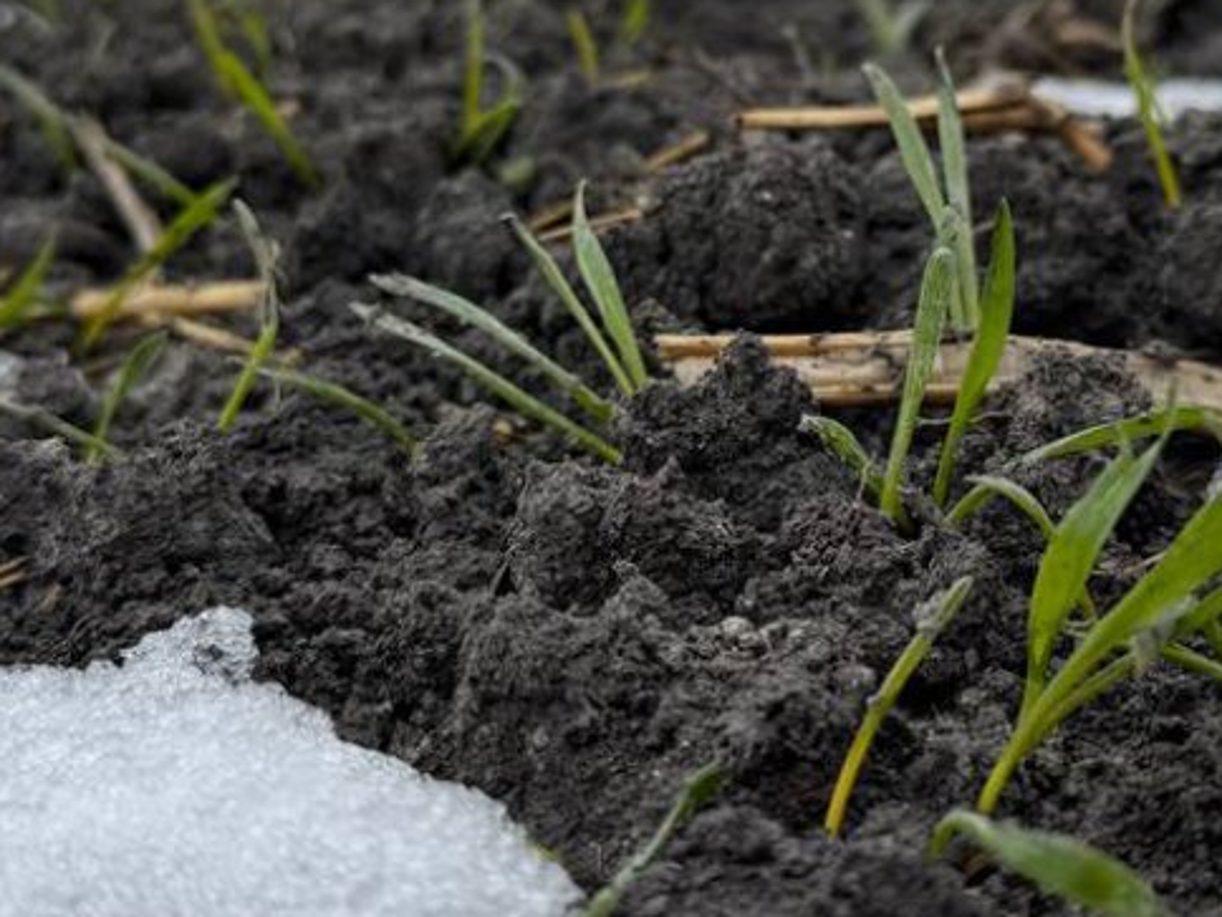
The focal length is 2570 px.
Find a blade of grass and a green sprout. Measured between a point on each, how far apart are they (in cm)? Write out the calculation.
Blade of grass: at (892, 698), depth ≈ 40.5 cm
Green sprout: at (1167, 589), depth ≈ 38.8 cm
Offset across the image ≈ 4.5 cm
Depth offset = 40.5 - 38.8 = 1.7 cm
Distance = sqrt(offset across the image^2 + depth offset^2) = sqrt(4.5^2 + 1.7^2) = 4.8 cm
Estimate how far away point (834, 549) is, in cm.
44.5
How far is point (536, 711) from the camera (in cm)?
41.9
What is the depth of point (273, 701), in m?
0.434
